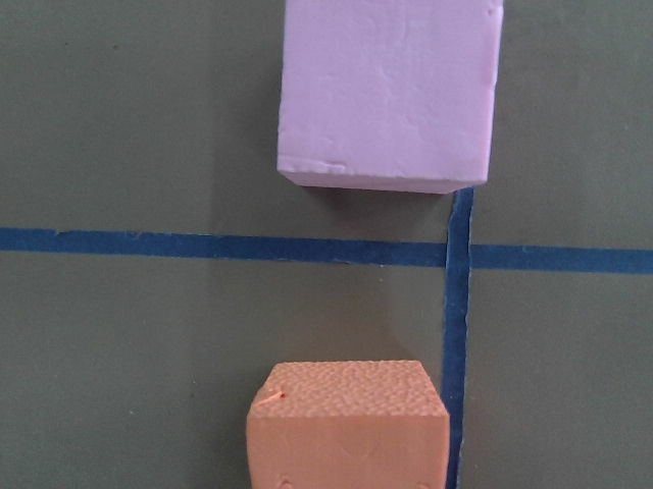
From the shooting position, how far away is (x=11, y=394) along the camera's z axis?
0.669 feet

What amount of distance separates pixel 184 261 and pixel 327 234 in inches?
2.40

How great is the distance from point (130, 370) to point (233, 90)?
0.126m

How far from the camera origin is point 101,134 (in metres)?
0.198

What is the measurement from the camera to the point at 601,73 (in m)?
0.189

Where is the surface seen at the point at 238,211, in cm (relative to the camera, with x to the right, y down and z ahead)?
(-3.7, -1.5, 19.7)

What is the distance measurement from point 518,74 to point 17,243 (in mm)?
219

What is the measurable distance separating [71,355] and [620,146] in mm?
243

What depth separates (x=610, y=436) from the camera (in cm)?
19.5

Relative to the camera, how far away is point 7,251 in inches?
7.91

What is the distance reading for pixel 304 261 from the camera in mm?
197

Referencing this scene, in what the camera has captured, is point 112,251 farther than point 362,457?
Yes

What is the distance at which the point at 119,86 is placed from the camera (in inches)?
7.73

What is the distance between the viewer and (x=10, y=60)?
198 mm

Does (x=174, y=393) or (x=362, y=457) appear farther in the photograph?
(x=174, y=393)

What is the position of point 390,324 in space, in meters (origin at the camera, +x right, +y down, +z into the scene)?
(0.026, 0.032, 0.196)

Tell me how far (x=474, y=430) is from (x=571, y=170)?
0.114 metres

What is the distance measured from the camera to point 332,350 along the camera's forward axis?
7.79 inches

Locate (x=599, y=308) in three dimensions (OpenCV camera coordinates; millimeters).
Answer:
(111, 25, 193)

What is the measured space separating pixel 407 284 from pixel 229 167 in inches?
3.48

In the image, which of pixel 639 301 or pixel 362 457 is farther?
pixel 639 301
